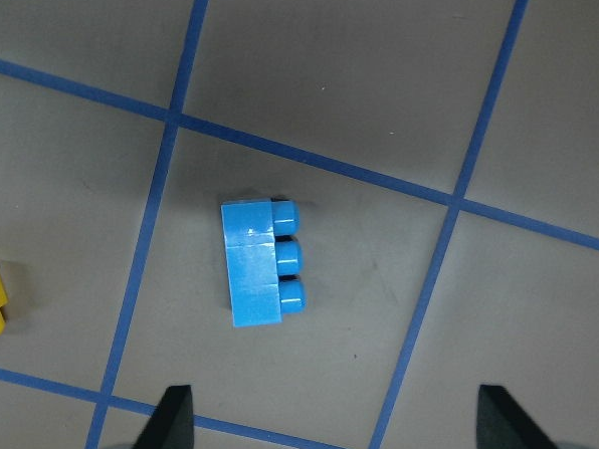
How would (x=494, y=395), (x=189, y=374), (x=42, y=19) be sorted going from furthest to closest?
(x=189, y=374) > (x=42, y=19) > (x=494, y=395)

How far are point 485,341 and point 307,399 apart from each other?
0.164 m

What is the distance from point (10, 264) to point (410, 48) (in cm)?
35.6

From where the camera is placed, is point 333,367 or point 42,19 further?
point 333,367

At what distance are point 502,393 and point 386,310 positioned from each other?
261 mm

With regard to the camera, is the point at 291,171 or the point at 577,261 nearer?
the point at 291,171

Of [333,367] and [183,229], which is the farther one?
[333,367]

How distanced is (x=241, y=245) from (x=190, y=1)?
186 mm

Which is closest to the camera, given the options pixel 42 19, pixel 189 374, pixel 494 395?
pixel 494 395

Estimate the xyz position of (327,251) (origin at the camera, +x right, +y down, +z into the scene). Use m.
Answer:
(0.023, 0.022, 0.385)

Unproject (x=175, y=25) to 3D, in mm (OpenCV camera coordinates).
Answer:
(-93, -149, 350)

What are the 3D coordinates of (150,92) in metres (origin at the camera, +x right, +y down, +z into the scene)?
(-0.113, -0.100, 0.355)

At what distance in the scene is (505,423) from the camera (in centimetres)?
12.4

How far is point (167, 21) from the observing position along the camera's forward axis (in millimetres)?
349

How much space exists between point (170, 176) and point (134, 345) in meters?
0.142

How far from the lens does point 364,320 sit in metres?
0.396

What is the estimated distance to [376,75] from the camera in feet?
1.203

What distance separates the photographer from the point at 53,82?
349 mm

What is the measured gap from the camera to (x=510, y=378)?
1.358 ft

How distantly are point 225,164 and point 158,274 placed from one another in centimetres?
10.5

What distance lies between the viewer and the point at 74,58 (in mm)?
347

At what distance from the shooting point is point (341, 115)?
36.9cm

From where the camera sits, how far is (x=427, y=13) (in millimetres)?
363
